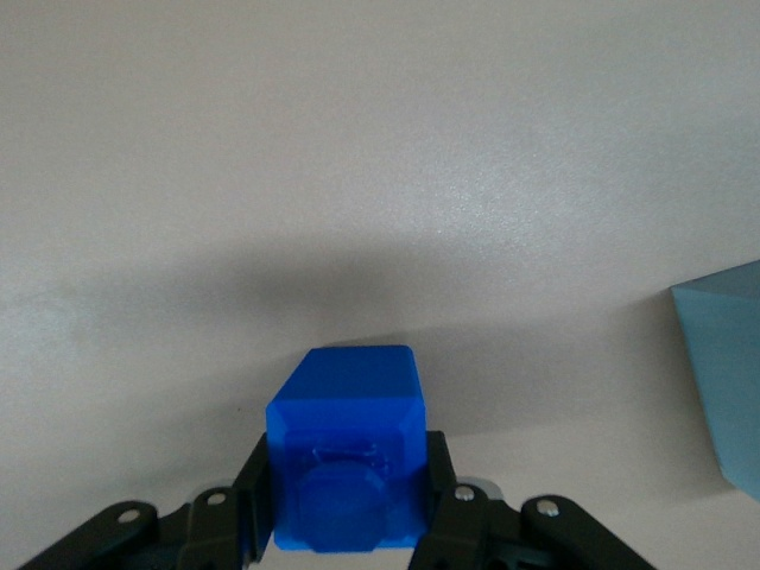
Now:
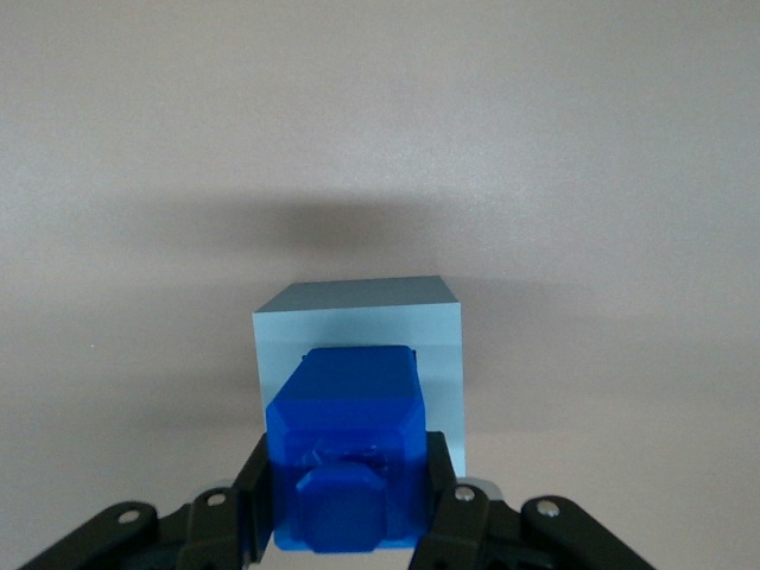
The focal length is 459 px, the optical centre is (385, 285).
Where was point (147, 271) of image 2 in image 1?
[471, 319]
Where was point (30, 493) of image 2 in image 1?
out of view
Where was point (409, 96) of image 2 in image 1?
out of view
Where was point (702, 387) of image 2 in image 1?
out of view
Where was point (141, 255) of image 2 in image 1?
[460, 300]
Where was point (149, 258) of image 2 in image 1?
[470, 301]
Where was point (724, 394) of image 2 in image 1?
out of view
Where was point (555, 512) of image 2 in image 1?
on the gripper
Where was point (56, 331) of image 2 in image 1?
hidden
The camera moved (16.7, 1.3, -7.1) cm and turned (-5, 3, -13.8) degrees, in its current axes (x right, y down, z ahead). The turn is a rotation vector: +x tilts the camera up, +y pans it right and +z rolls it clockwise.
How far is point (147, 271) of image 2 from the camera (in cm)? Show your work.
Same point in image 1: (471, 319)
Lens distortion: small
With the camera's turn undone = (471, 319) rotated by (5, -3, 13.8) degrees = (441, 296)
Shift in x = 441 - 147 = 294 px
Pixels from centre = 441 - 385 = 56 px
Depth = (focal length * move right - pixels from centre * move ahead) / shift = (459 * 16.7 - 56 * (-7.1)) / 294 = (7665.3 - (-397.6)) / 294 = 8062.9 / 294 = 27.4 cm
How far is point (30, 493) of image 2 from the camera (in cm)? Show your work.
Same point in image 1: out of view, so can't triangulate
Estimated depth ≈ 29.6 cm
